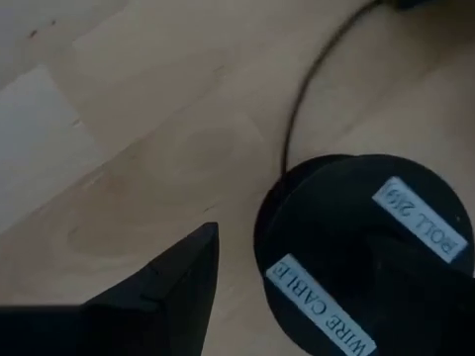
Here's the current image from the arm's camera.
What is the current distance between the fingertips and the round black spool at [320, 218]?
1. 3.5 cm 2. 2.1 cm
2.
